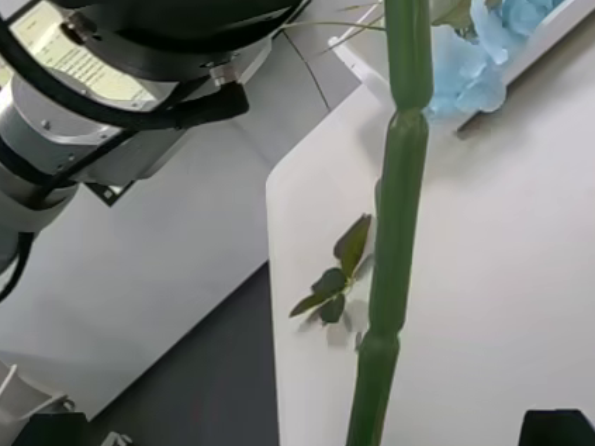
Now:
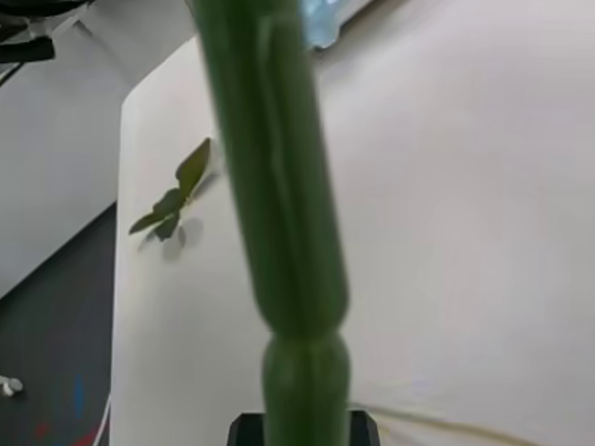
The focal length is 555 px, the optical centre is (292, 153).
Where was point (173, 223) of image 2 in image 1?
[338, 305]
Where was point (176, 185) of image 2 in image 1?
[336, 263]
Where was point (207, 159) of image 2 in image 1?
[366, 238]
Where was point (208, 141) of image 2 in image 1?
[367, 218]
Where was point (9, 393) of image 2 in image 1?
out of view
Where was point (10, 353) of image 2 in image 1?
[151, 429]
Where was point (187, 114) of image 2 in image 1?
[337, 189]
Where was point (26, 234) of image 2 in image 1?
[166, 309]
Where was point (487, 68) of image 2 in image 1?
out of view
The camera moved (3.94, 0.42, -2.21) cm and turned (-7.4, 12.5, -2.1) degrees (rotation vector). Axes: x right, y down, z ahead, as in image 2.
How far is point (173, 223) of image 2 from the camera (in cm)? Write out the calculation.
Match in image 1: (338, 305)
Lens distortion: small
Corrected for the turn = (338, 305) rotated by (7.4, -12.5, 2.1) degrees = (212, 230)
Shift in x = 212 - 173 = 39 px
Pixels from centre = 212 - 292 = -80 px
Depth = (focal length * move right - pixels from centre * move ahead) / shift = (555 * 3.94 - (-80) * (-2.21)) / 39 = (2186.7 - 176.8) / 39 = 2009.9 / 39 = 51.5 cm
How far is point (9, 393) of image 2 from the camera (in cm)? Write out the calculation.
Match in image 1: out of view, so can't triangulate
Estimated depth ~ 208.6 cm
